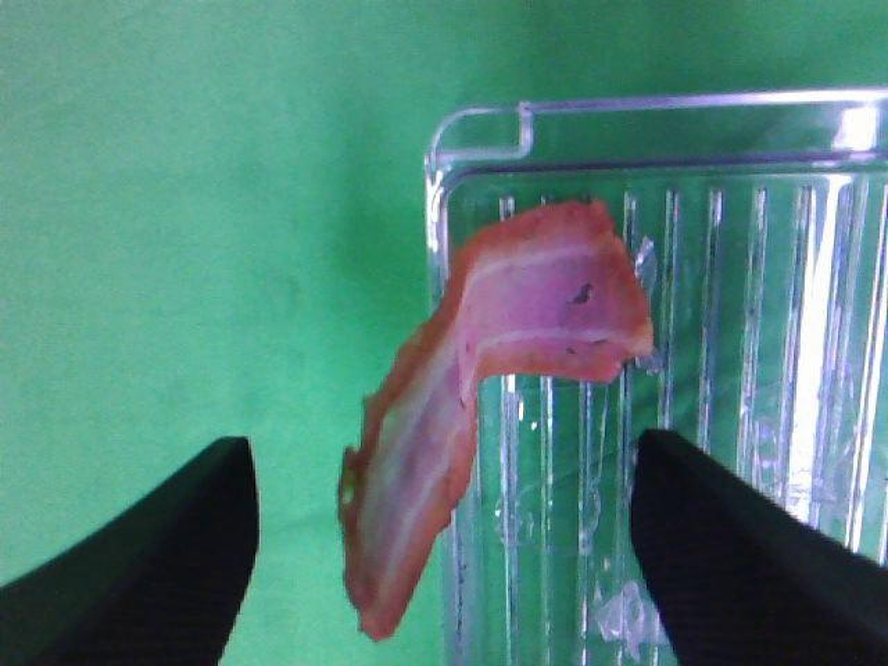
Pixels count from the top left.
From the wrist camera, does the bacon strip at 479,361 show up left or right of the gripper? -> right
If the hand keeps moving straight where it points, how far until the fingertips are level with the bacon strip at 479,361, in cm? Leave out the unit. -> 6.7
